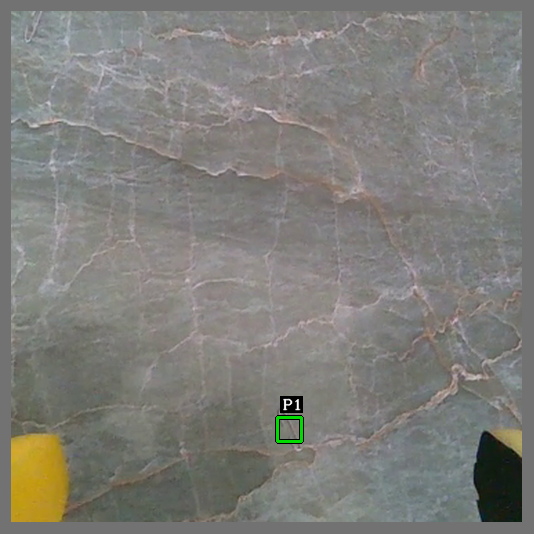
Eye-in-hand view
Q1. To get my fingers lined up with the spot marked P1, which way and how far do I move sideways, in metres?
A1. 0.005m to the right

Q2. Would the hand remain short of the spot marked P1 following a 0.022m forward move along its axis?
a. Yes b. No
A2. a

